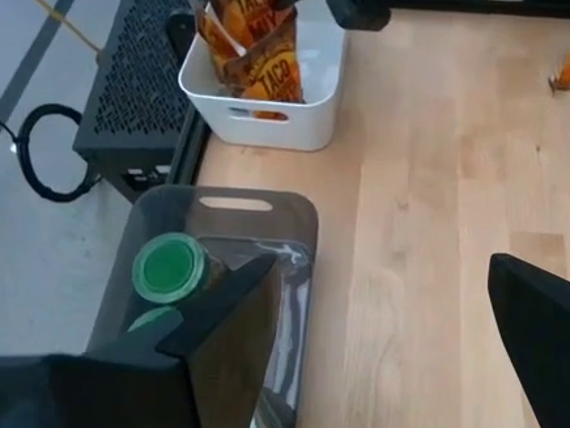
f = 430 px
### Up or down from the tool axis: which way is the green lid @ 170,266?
Down.

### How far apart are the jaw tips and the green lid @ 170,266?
7.5 in.

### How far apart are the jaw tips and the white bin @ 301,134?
11.8 in.

